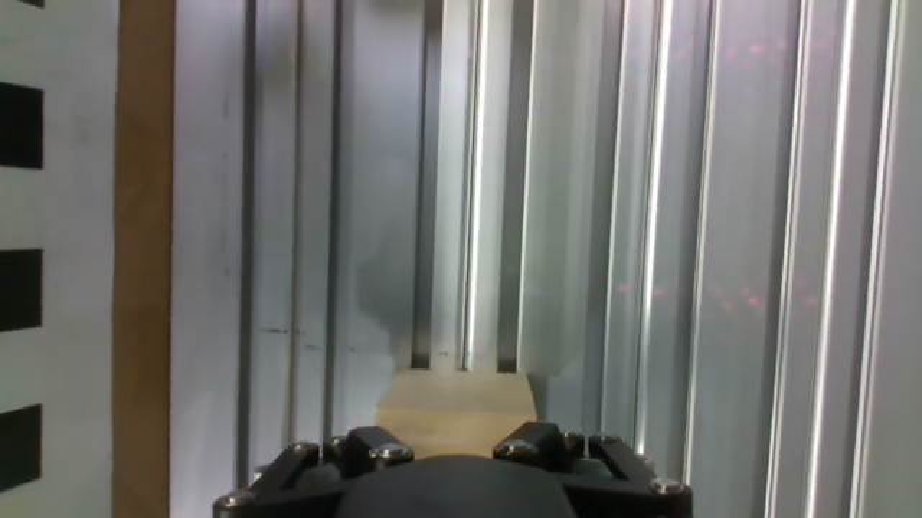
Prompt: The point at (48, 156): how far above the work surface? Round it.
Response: 5 cm

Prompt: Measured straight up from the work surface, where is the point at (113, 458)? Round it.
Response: 3 cm

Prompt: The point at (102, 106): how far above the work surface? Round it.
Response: 3 cm

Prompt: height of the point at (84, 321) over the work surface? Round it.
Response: 4 cm

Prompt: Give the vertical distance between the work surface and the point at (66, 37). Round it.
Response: 5 cm

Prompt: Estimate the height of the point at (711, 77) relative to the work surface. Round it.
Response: 0 cm

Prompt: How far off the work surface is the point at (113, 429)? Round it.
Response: 3 cm

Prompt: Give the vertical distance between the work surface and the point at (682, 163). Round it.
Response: 0 cm

